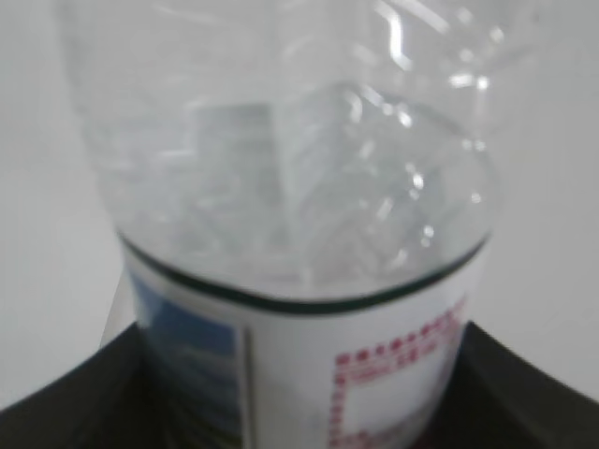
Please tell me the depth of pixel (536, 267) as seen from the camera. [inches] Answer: That's 12.1 in.
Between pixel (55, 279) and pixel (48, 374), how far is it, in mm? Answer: They're about 82 mm apart.
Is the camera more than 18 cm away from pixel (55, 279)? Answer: yes
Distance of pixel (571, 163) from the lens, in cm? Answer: The depth is 31.5 cm.
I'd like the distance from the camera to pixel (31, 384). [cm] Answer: It's about 38.5 cm away.
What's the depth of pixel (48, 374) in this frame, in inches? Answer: The camera is 15.8 in from pixel (48, 374).
